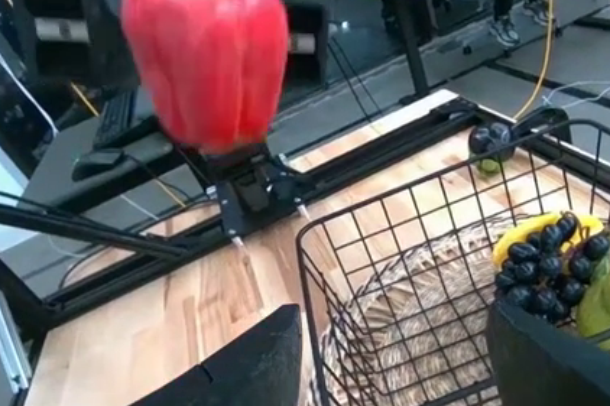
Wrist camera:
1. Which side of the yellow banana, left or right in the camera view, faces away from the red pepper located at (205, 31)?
right
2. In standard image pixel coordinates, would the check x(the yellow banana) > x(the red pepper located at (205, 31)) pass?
yes
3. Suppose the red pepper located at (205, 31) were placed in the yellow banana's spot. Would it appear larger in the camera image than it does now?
no
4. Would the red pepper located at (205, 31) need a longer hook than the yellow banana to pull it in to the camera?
no
